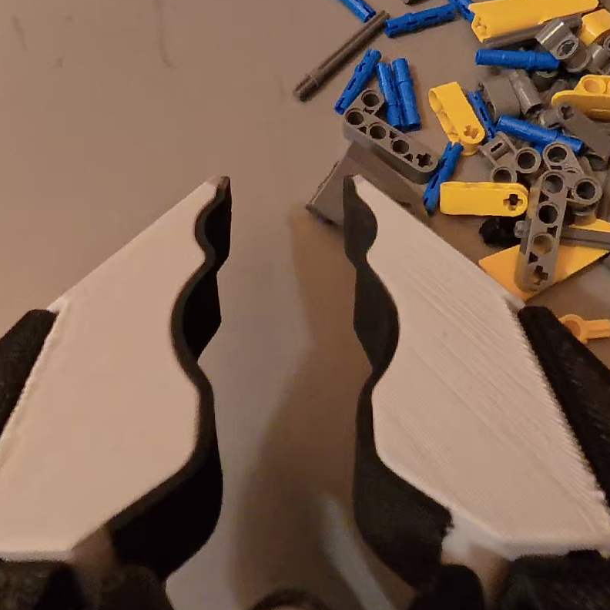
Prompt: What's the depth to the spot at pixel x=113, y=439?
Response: 7.6 cm

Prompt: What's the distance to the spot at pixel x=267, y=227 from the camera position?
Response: 17.7 cm

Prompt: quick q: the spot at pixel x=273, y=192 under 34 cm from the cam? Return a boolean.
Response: True

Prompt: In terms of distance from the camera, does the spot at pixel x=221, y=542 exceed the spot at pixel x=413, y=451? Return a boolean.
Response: True

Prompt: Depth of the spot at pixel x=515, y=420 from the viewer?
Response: 7.9 cm

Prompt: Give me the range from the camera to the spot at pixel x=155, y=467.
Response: 7.2 cm

